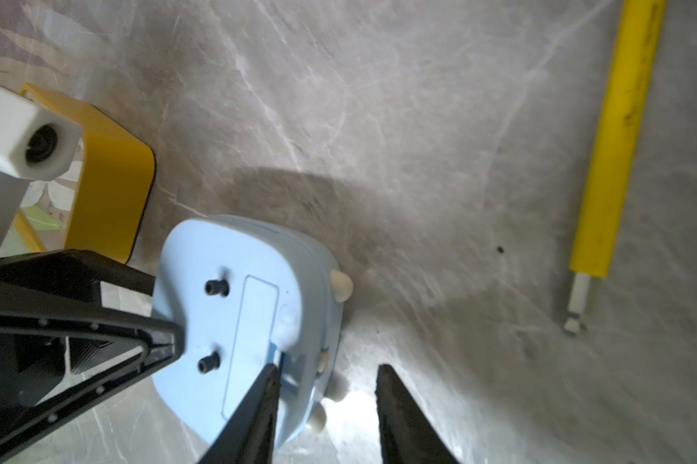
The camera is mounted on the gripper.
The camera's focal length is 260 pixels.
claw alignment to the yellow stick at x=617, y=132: Right by 9.0 centimetres, up by 7.6 centimetres.
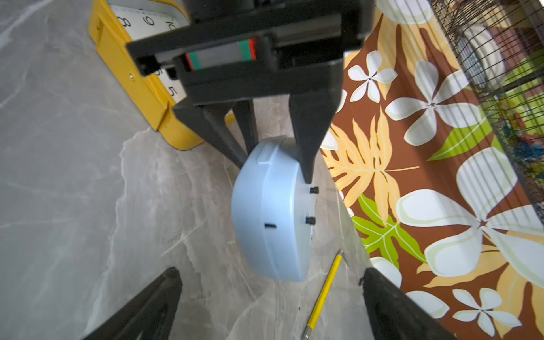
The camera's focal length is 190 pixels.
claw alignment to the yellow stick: Right by 6.1 centimetres, down by 19.2 centimetres.
